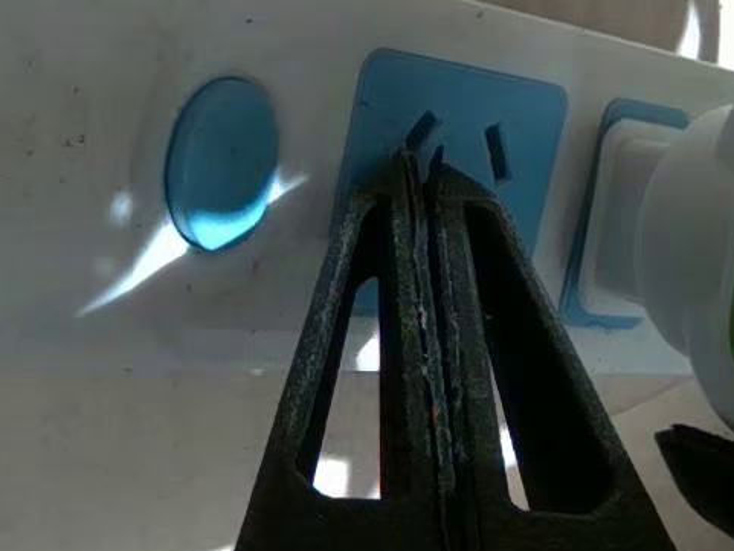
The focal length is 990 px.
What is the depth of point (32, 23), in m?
0.11
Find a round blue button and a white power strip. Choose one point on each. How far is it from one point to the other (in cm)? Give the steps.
Round blue button: pixel (223, 148), depth: about 12.4 cm
White power strip: pixel (66, 8), depth: about 10.7 cm
Difference across the image: about 2.1 cm
Depth difference = 12.4 - 10.7 = 1.7 cm
Distance = sqrt(difference across the image^2 + depth difference^2) = sqrt(2.1^2 + 1.7^2) = 2.7 cm
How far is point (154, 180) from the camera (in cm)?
12.0
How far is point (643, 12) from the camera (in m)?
0.18
